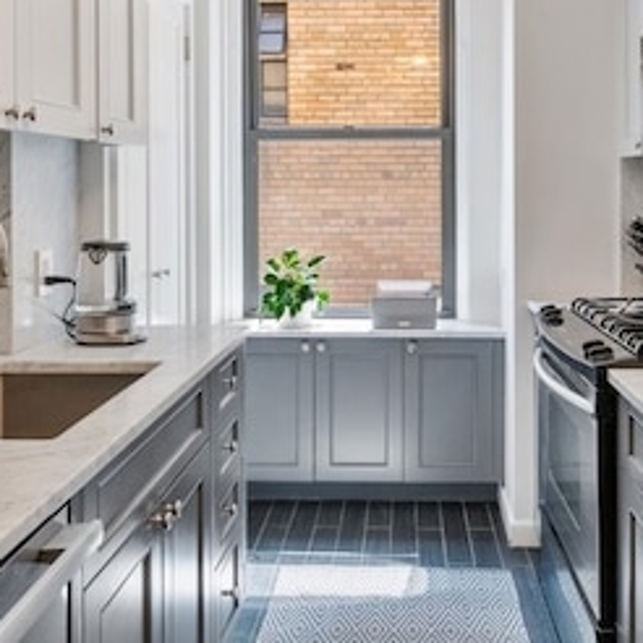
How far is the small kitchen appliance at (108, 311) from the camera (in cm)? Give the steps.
Opposite edges: (105, 239), (105, 346)
True size ~ 29.1 cm
Apparent size = 346 - 239 = 107 px
Focal length ~ 890 px
Distance = focal length * true size / apparent size = 890 * 29.1 / 107 = 242.0 cm
